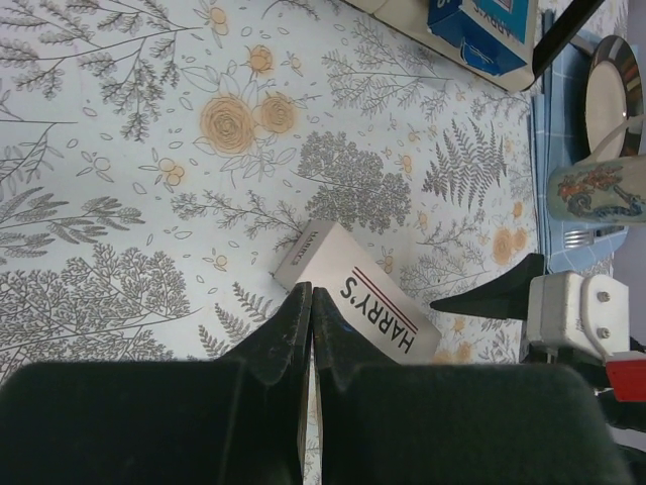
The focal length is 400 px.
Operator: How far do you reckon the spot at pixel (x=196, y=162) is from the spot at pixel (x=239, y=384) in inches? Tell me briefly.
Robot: Best guess: 9.7 in.
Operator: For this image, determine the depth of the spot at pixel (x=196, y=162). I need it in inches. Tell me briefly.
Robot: Looks like 10.3 in.
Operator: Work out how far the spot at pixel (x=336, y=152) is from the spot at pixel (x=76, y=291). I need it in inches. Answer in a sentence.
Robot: I'd say 8.4 in.
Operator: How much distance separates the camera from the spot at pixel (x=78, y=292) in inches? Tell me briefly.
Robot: Maybe 8.9 in.
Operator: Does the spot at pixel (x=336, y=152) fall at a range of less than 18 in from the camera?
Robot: yes
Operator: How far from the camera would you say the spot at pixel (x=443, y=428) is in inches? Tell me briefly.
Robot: Estimated at 1.2 in.
